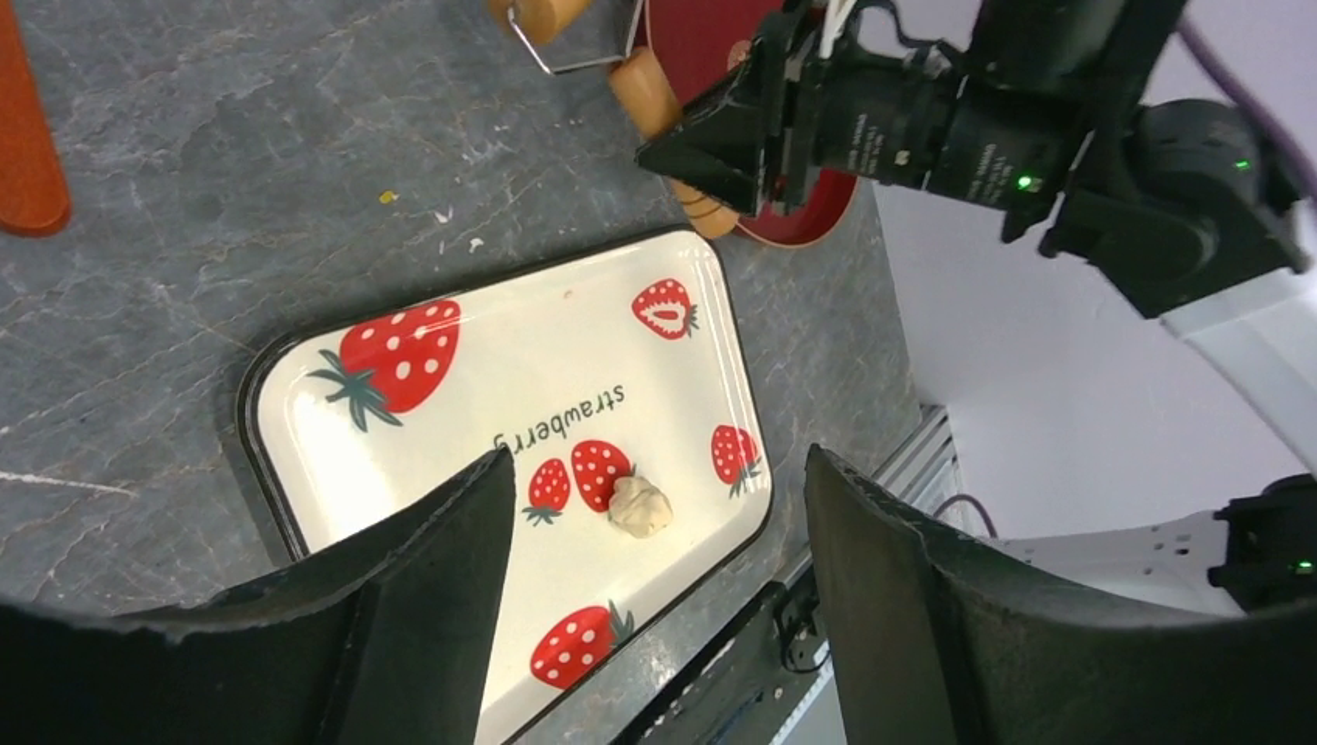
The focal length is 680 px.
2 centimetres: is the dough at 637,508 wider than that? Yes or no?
yes
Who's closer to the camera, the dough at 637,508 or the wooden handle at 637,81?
wooden handle
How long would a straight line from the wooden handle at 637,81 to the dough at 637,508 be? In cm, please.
26.4
